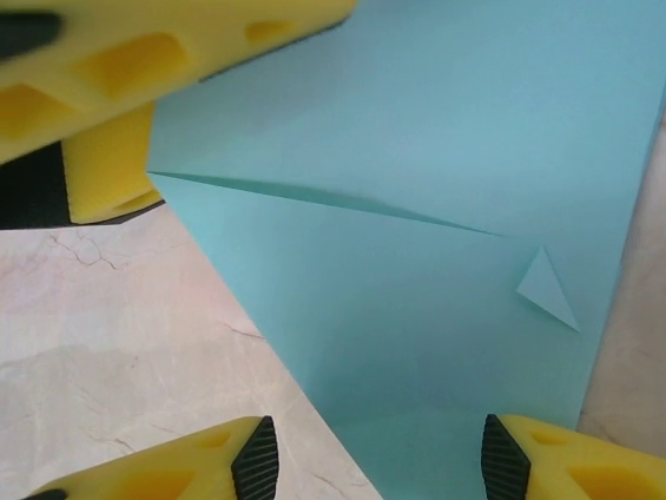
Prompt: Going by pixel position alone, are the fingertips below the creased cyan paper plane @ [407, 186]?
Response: Yes.

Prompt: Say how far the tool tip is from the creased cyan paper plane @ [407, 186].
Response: It's 52 millimeters.

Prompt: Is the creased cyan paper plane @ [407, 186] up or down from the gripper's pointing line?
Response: You'd move up.

